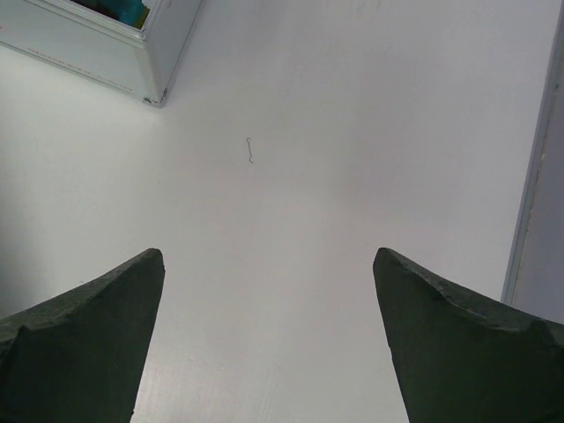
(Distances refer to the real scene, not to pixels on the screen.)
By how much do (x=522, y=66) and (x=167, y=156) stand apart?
366 millimetres

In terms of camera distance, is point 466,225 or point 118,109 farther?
point 466,225

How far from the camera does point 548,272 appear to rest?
0.39 metres

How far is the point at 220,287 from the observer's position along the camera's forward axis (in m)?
0.31

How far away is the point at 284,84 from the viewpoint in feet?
1.08

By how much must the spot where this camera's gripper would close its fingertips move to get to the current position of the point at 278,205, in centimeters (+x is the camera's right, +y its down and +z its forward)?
(0.2, -2.2, 17.5)

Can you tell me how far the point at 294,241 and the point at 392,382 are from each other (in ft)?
0.52

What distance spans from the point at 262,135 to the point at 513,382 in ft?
0.92

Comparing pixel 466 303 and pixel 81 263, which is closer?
pixel 466 303

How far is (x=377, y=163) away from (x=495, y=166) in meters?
0.13

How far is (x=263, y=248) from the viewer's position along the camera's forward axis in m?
0.32

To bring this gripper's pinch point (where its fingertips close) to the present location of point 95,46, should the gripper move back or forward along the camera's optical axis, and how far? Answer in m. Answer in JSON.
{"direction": "forward", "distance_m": 0.064}

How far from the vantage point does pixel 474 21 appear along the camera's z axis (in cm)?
37.9

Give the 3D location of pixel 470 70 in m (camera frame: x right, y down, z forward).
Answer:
(0.186, -0.140, 0.376)

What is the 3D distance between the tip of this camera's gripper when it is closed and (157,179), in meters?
0.18

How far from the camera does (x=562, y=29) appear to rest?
412 mm

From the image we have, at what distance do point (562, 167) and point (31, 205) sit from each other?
0.50 m

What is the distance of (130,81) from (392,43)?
0.24 m

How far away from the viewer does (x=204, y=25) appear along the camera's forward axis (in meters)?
0.31

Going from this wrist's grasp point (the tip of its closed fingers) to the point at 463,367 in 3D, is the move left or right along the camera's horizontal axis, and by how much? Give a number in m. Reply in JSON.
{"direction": "right", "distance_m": 0.045}

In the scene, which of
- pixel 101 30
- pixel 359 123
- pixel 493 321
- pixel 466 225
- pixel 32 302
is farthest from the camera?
pixel 466 225

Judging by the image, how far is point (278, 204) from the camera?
12.76 inches

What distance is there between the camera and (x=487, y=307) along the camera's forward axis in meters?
0.09

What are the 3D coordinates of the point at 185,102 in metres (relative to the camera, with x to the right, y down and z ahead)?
(-0.079, -0.089, 0.307)

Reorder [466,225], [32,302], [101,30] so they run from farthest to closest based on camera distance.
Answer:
[466,225], [32,302], [101,30]

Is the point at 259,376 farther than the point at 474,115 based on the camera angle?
No

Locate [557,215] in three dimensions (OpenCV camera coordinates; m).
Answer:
(0.287, 0.004, 0.399)
